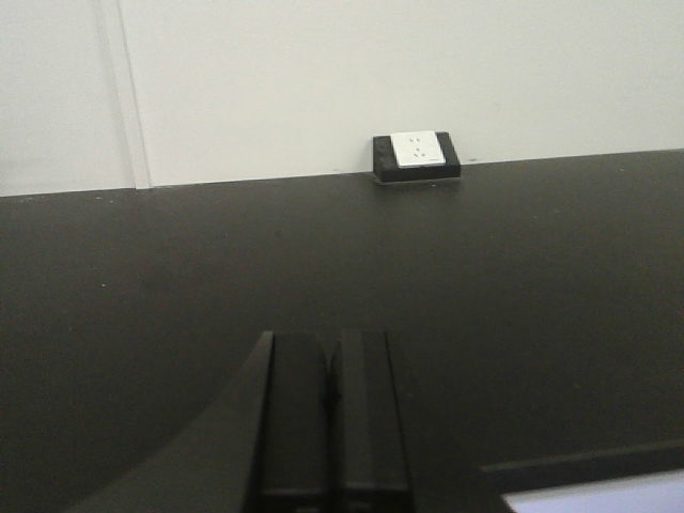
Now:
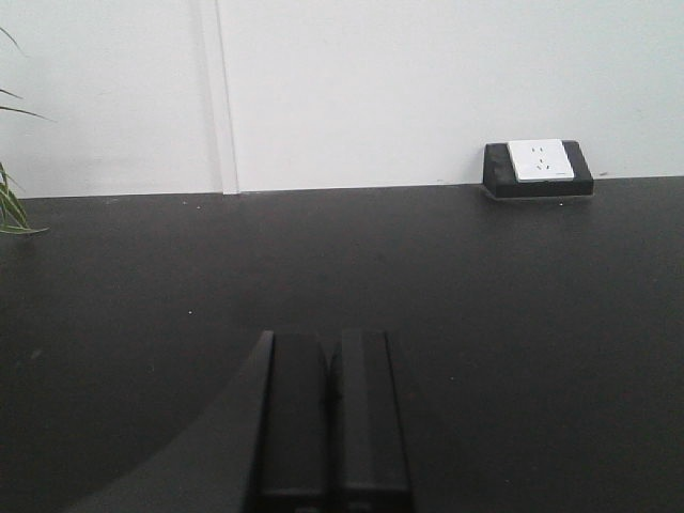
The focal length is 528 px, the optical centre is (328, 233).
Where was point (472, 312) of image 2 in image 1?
[347, 270]
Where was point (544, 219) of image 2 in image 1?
[418, 198]
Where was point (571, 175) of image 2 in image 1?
[442, 161]
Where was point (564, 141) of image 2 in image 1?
[437, 132]
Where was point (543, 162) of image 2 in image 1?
[419, 151]
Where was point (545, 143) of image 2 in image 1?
[421, 135]
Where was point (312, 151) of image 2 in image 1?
[219, 147]
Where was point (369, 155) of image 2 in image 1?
[271, 149]
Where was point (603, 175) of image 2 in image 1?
[472, 161]
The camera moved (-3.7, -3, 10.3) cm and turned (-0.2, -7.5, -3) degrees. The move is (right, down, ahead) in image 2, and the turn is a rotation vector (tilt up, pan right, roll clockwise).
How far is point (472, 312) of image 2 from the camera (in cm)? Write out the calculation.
In image 1: (347, 270)
Lens distortion: small
Corrected for the turn = (347, 270) rotated by (0.2, 7.5, 3) degrees = (415, 271)
Shift in x = 415 − 472 = -57 px
Pixels from centre = 415 − 328 = 87 px
Depth = (focal length × move right − pixels from centre × move ahead) / shift = (528 × (-3.7) − 87 × 10.3) / (-57) = (-1953.6 − 896.1) / (-57) = -2849.7 / (-57) = 50.0 cm
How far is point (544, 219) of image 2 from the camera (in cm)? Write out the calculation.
In image 1: (418, 198)
Lens distortion: small
Corrected for the turn = (418, 198) rotated by (0.2, 7.5, 3) degrees = (493, 202)
Shift in x = 493 − 544 = -51 px
Pixels from centre = 493 − 328 = 165 px
Depth = (focal length × move right − pixels from centre × move ahead) / shift = (528 × (-3.7) − 165 × 10.3) / (-51) = (-1953.6 − 1699.5) / (-51) = -3653.1 / (-51) = 71.6 cm
